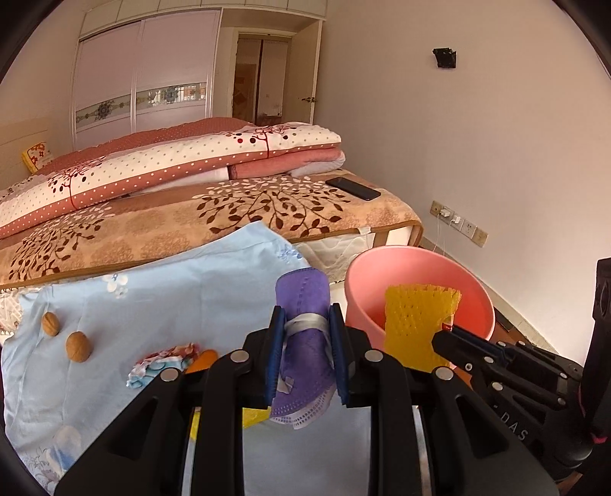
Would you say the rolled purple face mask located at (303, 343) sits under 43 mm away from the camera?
no

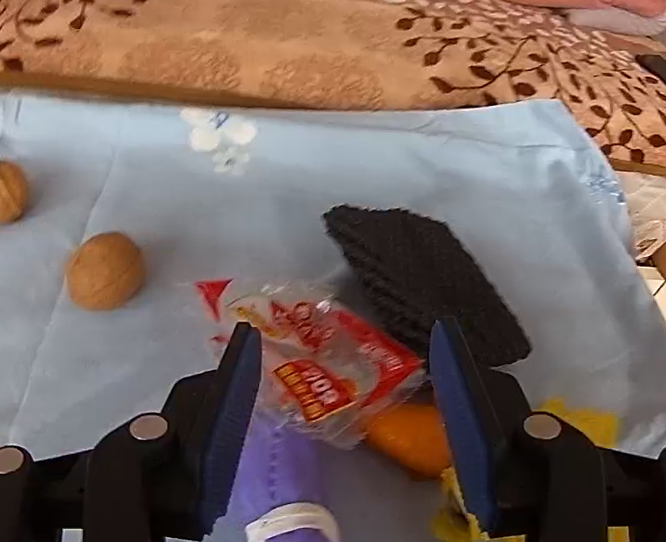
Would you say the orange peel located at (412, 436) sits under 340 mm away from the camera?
yes

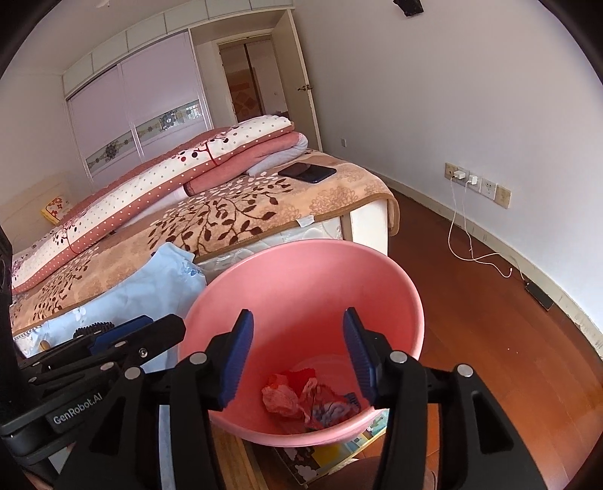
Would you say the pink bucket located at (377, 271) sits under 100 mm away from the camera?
no

